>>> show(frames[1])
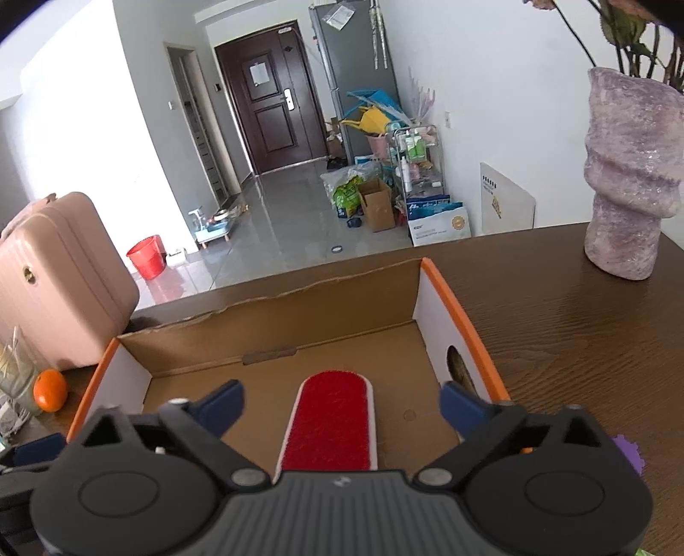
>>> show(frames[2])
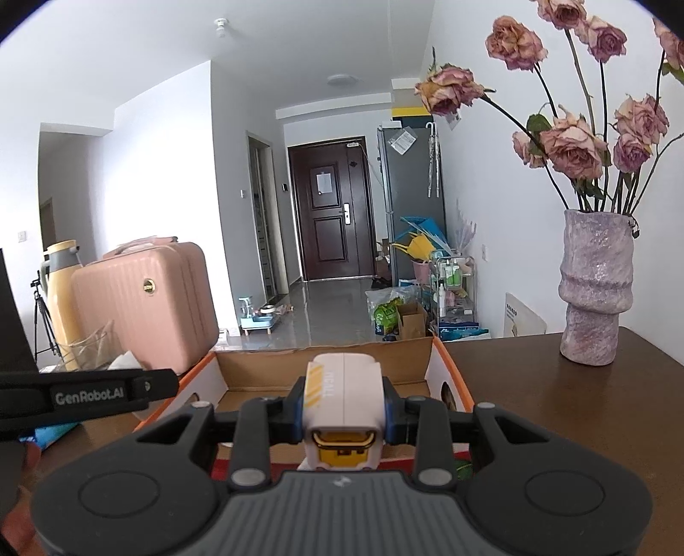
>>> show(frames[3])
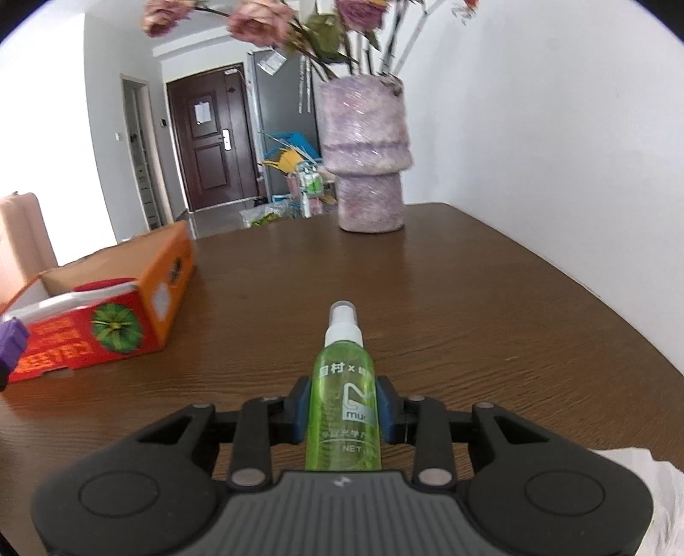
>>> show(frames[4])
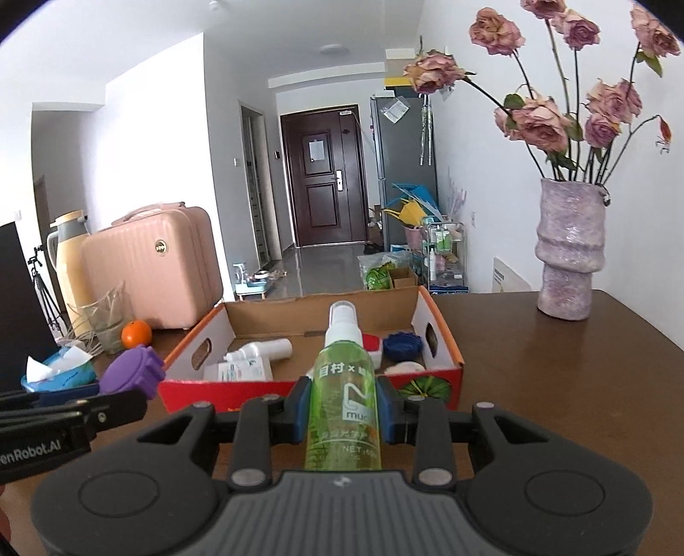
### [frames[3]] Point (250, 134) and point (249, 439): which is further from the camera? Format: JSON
{"answer": "point (250, 134)"}

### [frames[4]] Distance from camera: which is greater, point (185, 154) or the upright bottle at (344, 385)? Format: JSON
{"answer": "point (185, 154)"}

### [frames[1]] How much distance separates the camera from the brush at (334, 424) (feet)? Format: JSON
{"answer_ft": 0.6}

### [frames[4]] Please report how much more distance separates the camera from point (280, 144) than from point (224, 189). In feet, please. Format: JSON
{"answer_ft": 5.1}

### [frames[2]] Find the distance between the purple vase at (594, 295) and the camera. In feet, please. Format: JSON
{"answer_ft": 1.2}

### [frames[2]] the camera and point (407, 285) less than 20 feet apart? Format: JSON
{"answer": true}

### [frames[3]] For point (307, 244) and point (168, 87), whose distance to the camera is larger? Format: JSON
{"answer": "point (168, 87)"}

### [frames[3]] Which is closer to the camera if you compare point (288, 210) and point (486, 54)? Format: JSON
{"answer": "point (486, 54)"}

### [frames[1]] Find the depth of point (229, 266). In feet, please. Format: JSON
{"answer_ft": 7.5}

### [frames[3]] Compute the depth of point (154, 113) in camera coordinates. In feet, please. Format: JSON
{"answer_ft": 10.0}

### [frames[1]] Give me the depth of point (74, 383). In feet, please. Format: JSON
{"answer_ft": 1.2}

